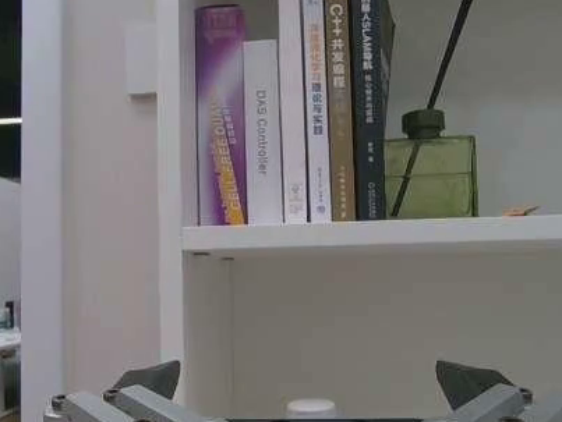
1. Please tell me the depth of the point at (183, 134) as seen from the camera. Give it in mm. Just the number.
440
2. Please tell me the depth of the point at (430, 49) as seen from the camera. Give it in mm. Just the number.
669
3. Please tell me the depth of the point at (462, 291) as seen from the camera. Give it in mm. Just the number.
633
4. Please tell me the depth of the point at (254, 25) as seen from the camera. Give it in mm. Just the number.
683
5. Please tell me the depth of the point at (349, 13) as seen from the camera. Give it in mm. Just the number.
487
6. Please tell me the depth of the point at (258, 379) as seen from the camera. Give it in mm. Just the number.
634
